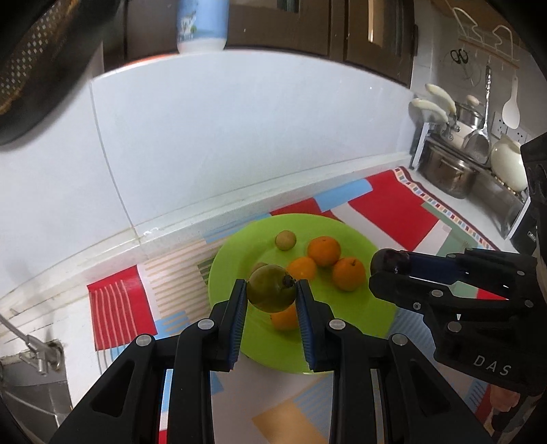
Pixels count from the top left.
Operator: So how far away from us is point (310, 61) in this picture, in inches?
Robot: 8.3 inches
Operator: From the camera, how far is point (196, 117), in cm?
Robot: 19.3 centimetres
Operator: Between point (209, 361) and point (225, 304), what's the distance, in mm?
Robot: 34 millimetres
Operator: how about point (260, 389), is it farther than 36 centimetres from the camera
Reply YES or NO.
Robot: NO
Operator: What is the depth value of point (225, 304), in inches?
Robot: 3.7 inches
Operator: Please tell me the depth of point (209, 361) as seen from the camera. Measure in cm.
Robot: 6.3 centimetres
